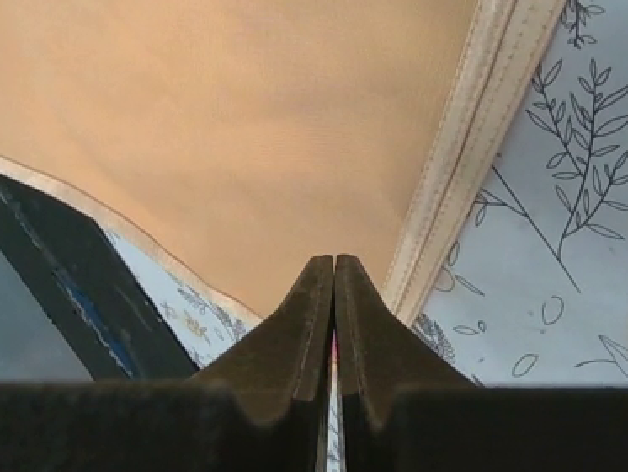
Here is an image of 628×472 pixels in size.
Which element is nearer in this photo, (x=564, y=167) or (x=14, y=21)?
(x=564, y=167)

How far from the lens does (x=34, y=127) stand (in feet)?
0.949

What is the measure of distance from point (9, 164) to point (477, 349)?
22.7cm

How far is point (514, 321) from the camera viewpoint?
188 mm

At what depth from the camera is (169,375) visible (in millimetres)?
358

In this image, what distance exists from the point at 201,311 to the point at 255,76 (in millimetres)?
131

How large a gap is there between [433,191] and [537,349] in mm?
55

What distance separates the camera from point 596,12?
12.9cm

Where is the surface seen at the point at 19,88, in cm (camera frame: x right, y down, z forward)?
(-12.5, -6.3, 28.0)

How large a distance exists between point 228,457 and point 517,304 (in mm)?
159

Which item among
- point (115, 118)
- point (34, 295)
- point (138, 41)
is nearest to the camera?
point (138, 41)

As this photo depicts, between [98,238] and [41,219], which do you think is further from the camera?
[41,219]

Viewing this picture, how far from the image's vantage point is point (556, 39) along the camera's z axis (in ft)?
0.450

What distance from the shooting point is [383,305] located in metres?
0.111

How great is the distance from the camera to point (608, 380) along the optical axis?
0.178 metres

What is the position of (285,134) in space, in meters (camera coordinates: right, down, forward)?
(-0.009, -0.032, 0.204)

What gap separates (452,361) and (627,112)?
10.4 cm

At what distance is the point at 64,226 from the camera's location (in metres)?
0.339

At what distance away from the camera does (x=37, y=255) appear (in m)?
0.380

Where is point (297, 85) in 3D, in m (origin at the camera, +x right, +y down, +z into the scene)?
(-0.005, -0.044, 0.189)

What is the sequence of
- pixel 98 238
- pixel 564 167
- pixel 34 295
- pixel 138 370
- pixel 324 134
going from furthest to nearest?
pixel 34 295
pixel 138 370
pixel 98 238
pixel 324 134
pixel 564 167

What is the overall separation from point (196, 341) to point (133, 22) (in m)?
0.153

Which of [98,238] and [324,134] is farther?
[98,238]
